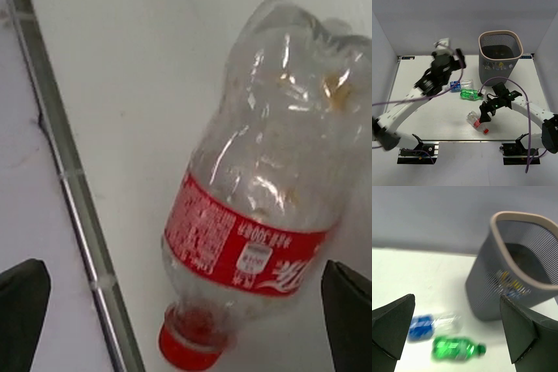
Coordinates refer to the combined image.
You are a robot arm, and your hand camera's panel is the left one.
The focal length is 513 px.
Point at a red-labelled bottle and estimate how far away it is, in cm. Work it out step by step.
Position in the image: (272, 208)
Endpoints: (186, 165), (336, 226)
Apparent size = sqrt((336 - 186)^2 + (226 - 165)^2) = 162 px
Actual size ≈ 6.1 cm
Depth = focal length * actual size / apparent size = 513 * 6.1 / 162 = 19.3 cm
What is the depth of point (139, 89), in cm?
25.6
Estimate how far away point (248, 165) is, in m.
0.18
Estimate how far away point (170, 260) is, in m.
0.20
